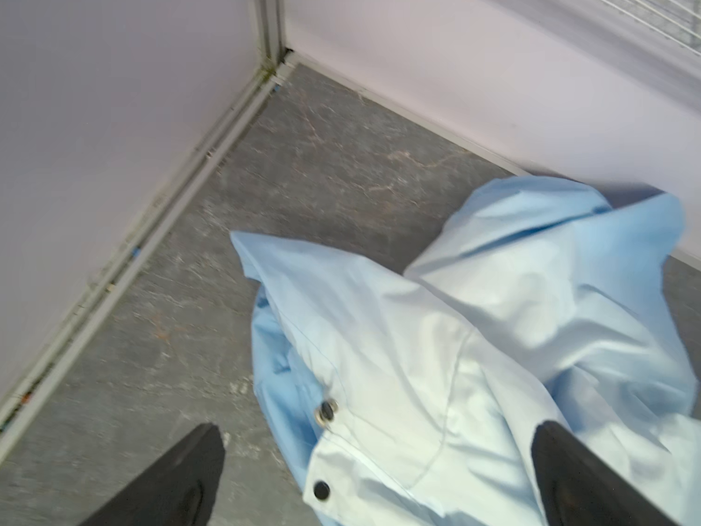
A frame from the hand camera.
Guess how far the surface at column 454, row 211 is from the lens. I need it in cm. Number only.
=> 45.3
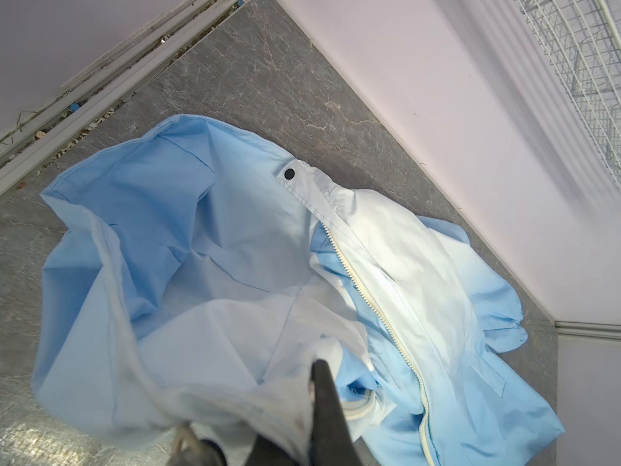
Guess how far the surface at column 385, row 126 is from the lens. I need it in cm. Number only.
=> 56.7
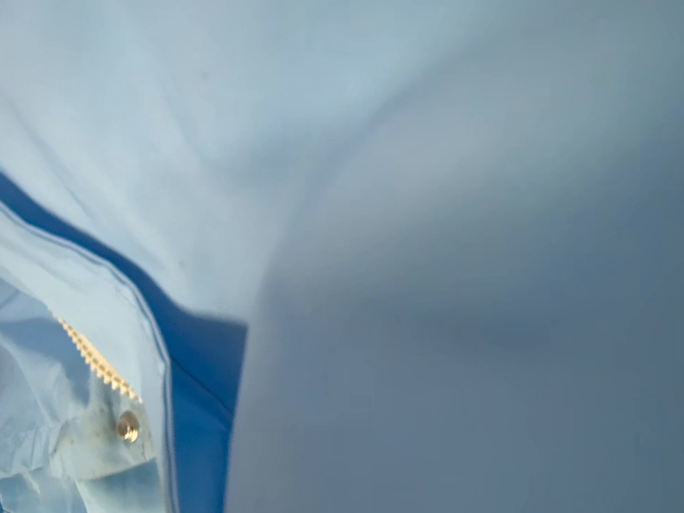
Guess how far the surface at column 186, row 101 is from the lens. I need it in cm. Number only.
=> 7.5
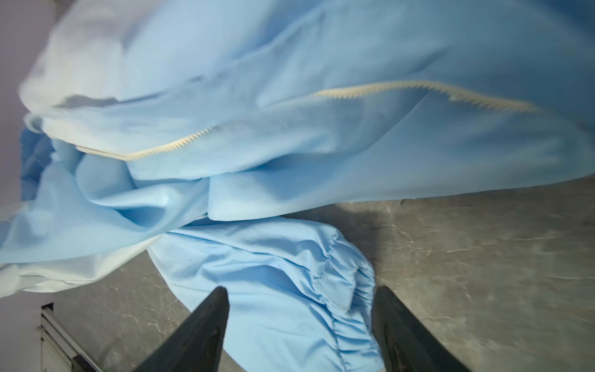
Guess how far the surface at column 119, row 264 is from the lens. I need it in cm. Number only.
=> 22.8
